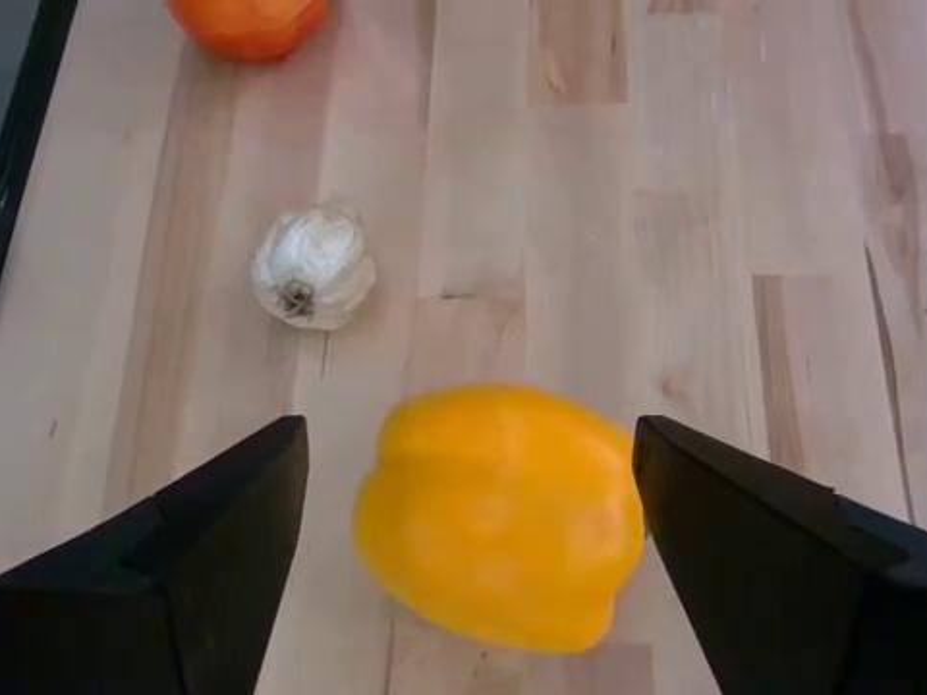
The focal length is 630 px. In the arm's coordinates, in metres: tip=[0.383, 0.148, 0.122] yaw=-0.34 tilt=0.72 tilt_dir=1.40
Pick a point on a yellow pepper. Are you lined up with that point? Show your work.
Yellow pepper: pixel (499, 512)
Where the gripper would land if it went straight down: (502, 491)
Offset right in the image ≈ -0.001 m
Offset up in the image ≈ -0.004 m
Image right, in the arm's axes = (cos(yaw), sin(yaw)) = (cos(-0.34), sin(-0.34)) = (0.943, -0.333)
Image up, in the arm's axes = (-sin(yaw), cos(yaw)) = (0.333, 0.943)
Move = offset right × image right + offset up × image up = -0.001 × (0.943, -0.333) + (-0.004) × (0.333, 0.943) = (-0.002, -0.003) m
New position = tip + move = (0.383, 0.148) + (-0.002, -0.003) = (0.381, 0.145) m
Length of the move = √((-0.002)² + (-0.003)²) = 0.004 m
Lined up (within 0.02 m)? 0.004 < 0.02, so yes
